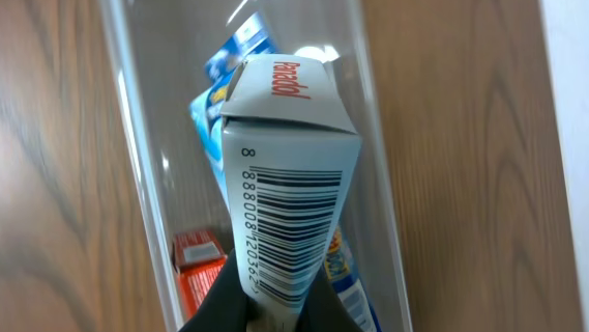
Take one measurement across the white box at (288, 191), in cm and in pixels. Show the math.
Physical span: about 2.1 cm
Edge pixels: (229, 198), (348, 185)
Span in the image = sqrt((348 - 229)^2 + (198 - 185)^2) = 120 px
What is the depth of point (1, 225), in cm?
21.0
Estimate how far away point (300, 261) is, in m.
0.063
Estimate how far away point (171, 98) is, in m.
0.251
